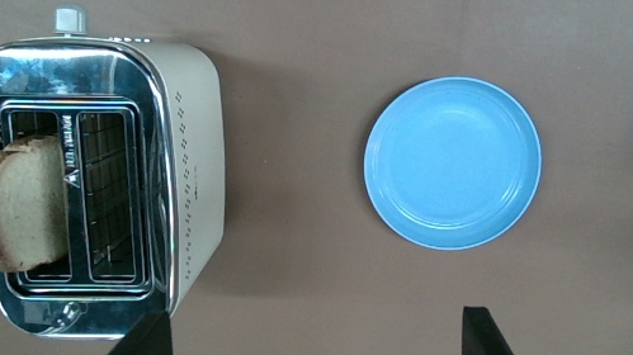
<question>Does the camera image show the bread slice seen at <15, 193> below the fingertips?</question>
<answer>No.</answer>
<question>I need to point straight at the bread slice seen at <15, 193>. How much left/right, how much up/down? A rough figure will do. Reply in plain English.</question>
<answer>Just 24 cm to the left and 0 cm up.</answer>
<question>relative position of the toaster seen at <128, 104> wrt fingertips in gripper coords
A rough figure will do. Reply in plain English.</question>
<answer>Move 16 cm to the left, 7 cm up and 21 cm forward.</answer>
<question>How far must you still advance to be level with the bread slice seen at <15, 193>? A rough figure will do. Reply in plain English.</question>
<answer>20 cm forward.</answer>
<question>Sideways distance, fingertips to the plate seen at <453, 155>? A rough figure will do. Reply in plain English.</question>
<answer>It comes to 13 cm to the right.</answer>
